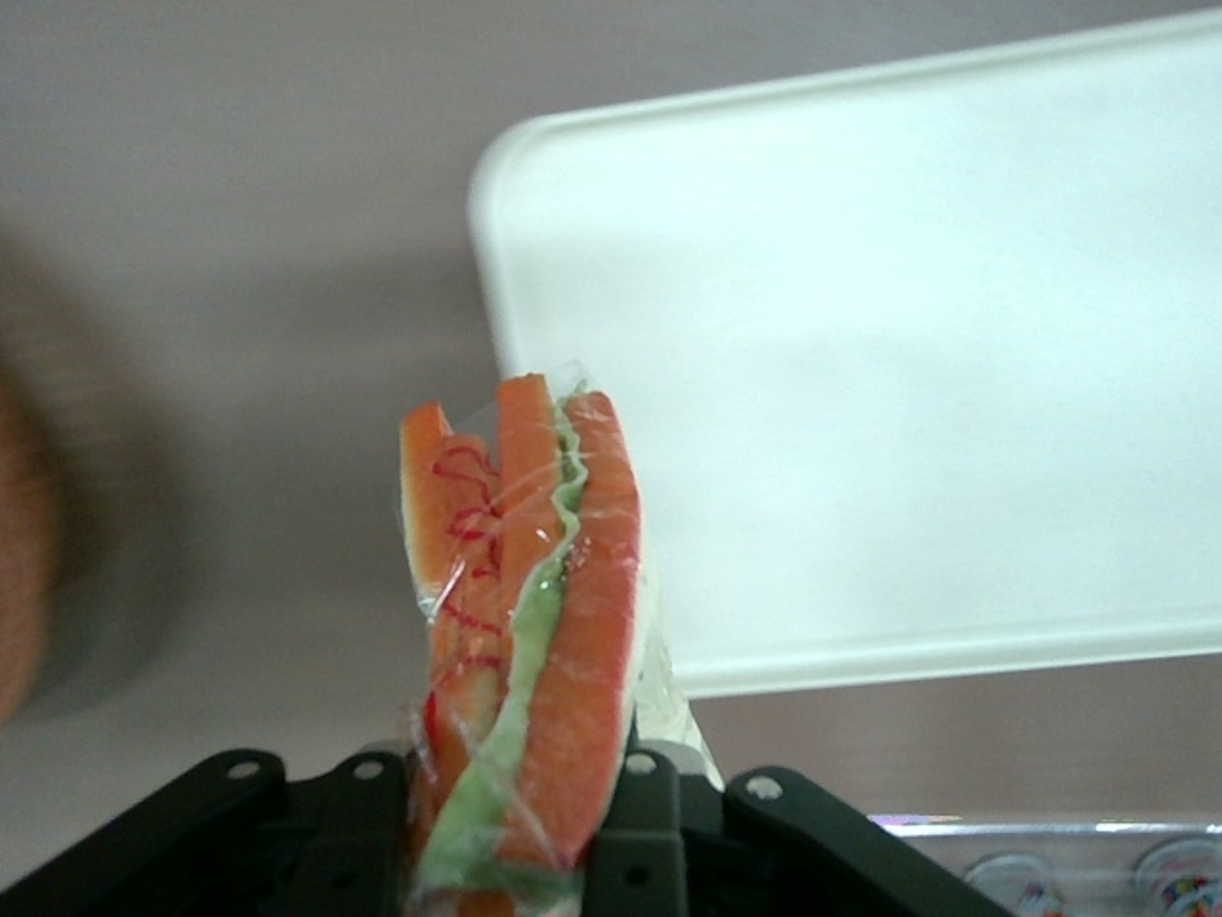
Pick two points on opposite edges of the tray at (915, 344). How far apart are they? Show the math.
Real span ~ 27.6 cm
Edge pixels: (842, 73), (895, 680)
Span in the image = sqrt((895 - 842)**2 + (680 - 73)**2) = 609 px
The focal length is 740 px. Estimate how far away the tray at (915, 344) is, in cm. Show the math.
Depth = focal length * real span / span in the image = 740 * 27.6 / 609 = 33.5 cm
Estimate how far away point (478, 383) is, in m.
0.32
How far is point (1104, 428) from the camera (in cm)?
31.7
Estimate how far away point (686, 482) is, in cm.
33.6
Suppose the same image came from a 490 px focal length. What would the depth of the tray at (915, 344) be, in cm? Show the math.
Depth = focal length * real span / span in the image = 490 * 27.6 / 609 = 22.2 cm
